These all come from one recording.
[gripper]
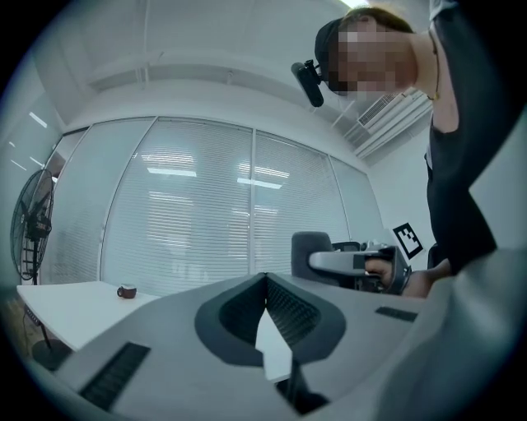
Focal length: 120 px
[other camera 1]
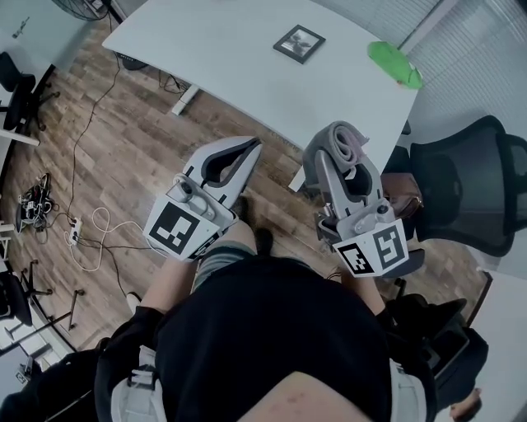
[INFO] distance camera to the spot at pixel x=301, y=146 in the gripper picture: 4.3 feet
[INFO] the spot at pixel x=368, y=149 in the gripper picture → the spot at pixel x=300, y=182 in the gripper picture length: 5.8 feet
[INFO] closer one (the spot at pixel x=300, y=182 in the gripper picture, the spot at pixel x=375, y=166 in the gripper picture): the spot at pixel x=300, y=182 in the gripper picture
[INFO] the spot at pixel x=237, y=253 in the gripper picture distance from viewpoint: 2.6 feet
